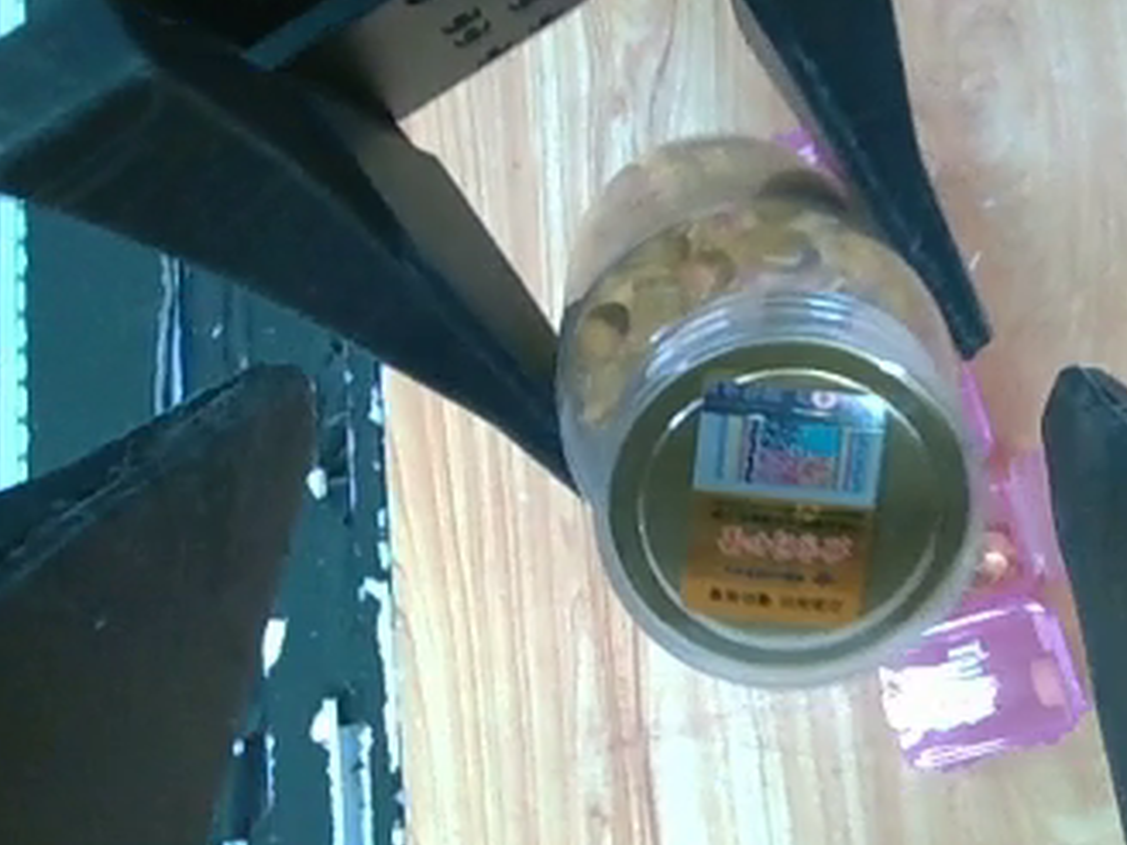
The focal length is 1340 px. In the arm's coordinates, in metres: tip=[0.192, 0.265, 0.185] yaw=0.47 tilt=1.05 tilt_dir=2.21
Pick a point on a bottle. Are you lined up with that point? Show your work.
Bottle: pixel (761, 400)
Where the gripper would land if it went straight down: (674, 404)
Error right in the picture: about 0.014 m
Error up in the picture: about 0.001 m
Picture right, in the arm's axes = (cos(yaw), sin(yaw)) = (cos(0.47), sin(0.47)) = (0.892, 0.453)
Picture up, in the arm's axes = (-sin(yaw), cos(yaw)) = (-0.453, 0.892)
Move = error right * picture right + error up * picture up = 0.014 * (0.892, 0.453) + 0.001 * (-0.453, 0.892) = (0.012, 0.007) m
Goal = tip + move = (0.192, 0.265) + (0.012, 0.007) = (0.204, 0.272) m
Distance to move = sqrt(0.012^2 + 0.007^2) = 0.014 m
Lined up (within 0.02 m)? 0.014 < 0.02, so yes
